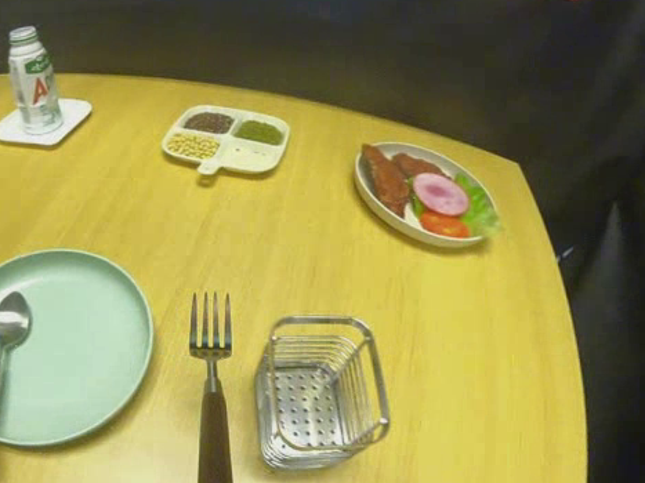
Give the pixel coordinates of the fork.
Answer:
(212,405)

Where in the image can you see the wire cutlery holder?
(322, 391)

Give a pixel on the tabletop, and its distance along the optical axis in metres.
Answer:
(488, 474), 0.339 metres

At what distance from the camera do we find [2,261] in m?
0.394

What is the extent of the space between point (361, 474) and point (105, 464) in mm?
206

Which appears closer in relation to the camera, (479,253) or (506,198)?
(479,253)

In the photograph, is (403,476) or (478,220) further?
(478,220)

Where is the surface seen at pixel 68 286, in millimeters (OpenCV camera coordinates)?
(-241, 42, 384)

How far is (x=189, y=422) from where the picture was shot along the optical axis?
0.319 meters

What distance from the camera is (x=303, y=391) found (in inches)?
13.99

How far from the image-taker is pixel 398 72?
0.722 meters

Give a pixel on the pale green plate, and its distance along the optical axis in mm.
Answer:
[80, 356], 334 mm

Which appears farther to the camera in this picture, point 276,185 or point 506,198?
point 506,198

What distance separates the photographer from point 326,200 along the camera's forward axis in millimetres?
573

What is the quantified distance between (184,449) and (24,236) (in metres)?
0.326

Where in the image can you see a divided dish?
(227,140)

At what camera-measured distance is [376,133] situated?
0.747 m

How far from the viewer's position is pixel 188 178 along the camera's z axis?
0.550 m

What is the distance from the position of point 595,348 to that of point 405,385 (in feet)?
1.585

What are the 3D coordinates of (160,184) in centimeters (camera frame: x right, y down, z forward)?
(-19.3, -8.7, 53.3)

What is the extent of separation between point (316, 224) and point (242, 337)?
0.650 feet

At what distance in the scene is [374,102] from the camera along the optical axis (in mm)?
774

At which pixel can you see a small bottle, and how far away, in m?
[32,80], 0.499 m
